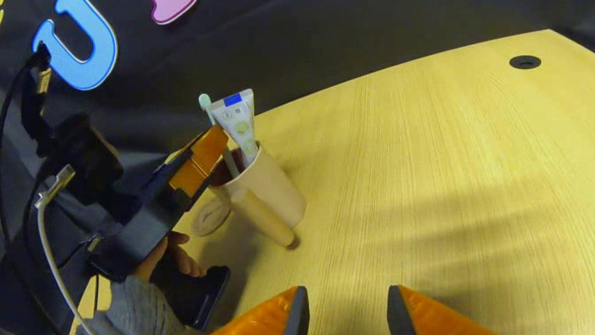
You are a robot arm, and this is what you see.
Of the toothpaste seen at 237,119 and the coaster seen at 210,218, the lower depth value goes to the toothpaste.
The depth of pixel 243,1 is 427 millimeters.
The camera is separated from pixel 214,48 by 518 millimeters.
The camera sees pixel 302,156 at a depth of 440 millimeters.
The toothpaste seen at 237,119 and the coaster seen at 210,218 sit about 243 millimeters from each other.
Measured from the camera, pixel 223,262 is 349 millimeters away.
